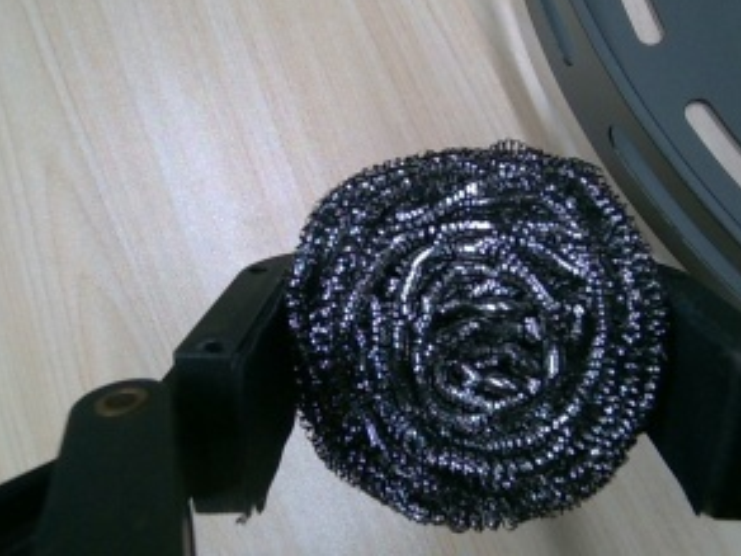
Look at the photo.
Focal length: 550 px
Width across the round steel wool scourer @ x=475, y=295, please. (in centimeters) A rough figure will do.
5 centimeters, roughly.

